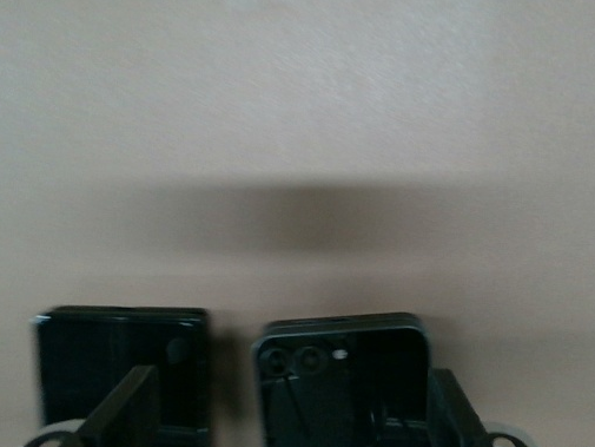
Question: Compute the depth of the small black flip phone seen at (343, 394) in camera coordinates. Use cm. Answer in a sentence.
Answer: The depth is 18 centimetres.

Question: I want to know how far pixel (106, 327) is from the camera. Use cm. Answer in a sentence.
Answer: The depth is 19 centimetres.

Question: At what distance from the camera does pixel (92, 131) appear? Use cm. Tell me briefly.
Answer: 19 centimetres from the camera.

Question: Let me know the depth of pixel (315, 393). Use cm. Tell me briefly.
Answer: 19 centimetres.

